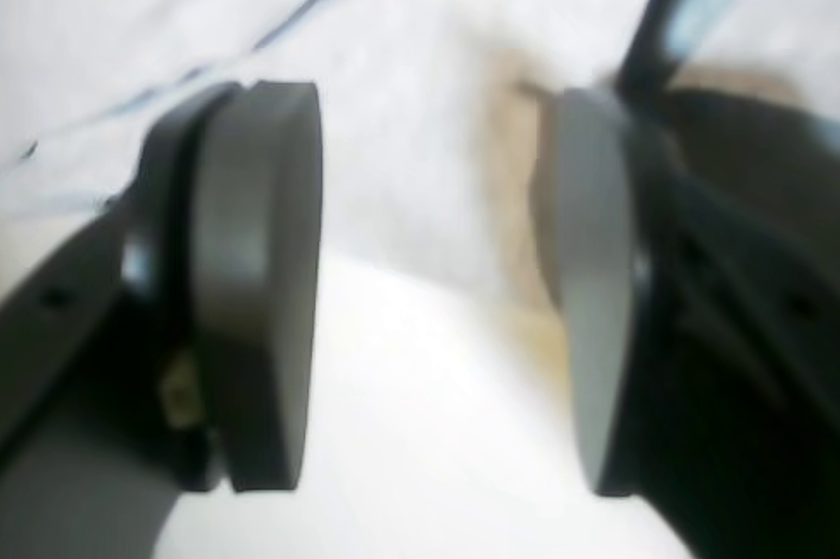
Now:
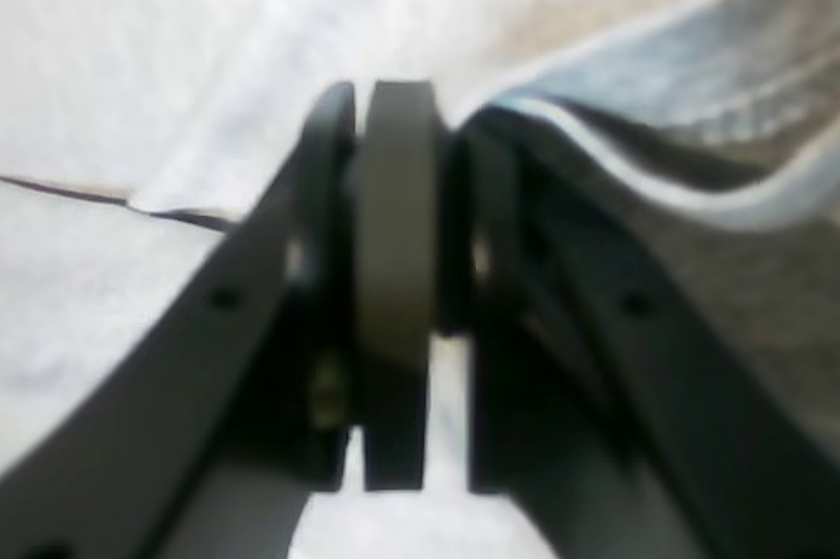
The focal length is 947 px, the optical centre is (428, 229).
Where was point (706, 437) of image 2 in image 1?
on the gripper
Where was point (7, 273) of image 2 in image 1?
[60, 101]
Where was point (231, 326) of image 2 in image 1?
on the gripper
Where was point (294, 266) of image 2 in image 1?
on the gripper
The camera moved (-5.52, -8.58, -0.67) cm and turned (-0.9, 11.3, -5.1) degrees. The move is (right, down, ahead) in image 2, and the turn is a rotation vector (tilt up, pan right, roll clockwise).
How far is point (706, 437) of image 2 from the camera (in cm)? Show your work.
Match in image 1: it moves with the camera, so can't triangulate
Depth ≈ 6.8 cm
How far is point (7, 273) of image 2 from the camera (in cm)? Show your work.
Match in image 1: (60, 101)
Lens distortion: small
With the camera's turn undone = (60, 101) rotated by (0.9, -11.3, 5.1) degrees = (-162, 27)
Disparity in y = 27 - 273 = -246 px
Pixels from centre = 27 - 229 = -202 px
Depth = (focal length × move down - pixels from centre × move ahead) / disparity = (947 × (-8.58) - (-202) × (-0.67)) / (-246) = (-8125.26 - 135.34) / (-246) = -8260.6 / (-246) = 33.6 cm
